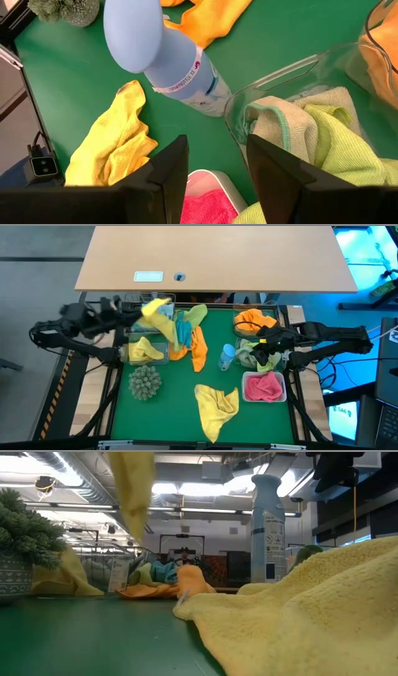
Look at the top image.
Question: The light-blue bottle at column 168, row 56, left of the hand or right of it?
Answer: left

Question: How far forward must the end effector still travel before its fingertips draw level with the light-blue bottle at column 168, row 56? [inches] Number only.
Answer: 2.3

